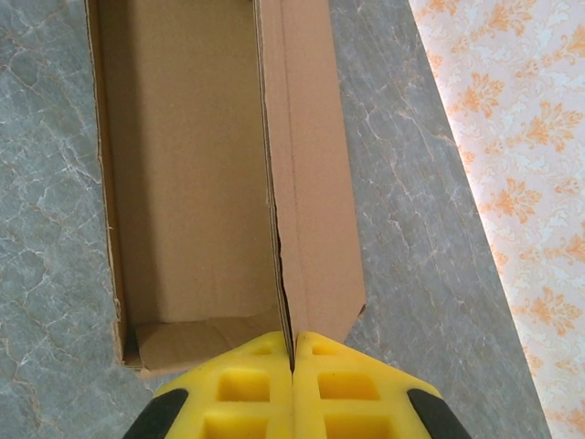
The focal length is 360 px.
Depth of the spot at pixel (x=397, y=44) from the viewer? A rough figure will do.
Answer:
448 mm.
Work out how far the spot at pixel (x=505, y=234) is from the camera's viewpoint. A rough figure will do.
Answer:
465 mm.
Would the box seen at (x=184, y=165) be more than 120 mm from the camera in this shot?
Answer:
Yep.
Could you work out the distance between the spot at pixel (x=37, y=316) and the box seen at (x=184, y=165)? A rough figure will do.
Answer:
133 mm.
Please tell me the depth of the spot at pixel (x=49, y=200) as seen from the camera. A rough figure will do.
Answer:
230 mm.
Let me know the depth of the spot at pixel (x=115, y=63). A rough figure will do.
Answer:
255 mm.
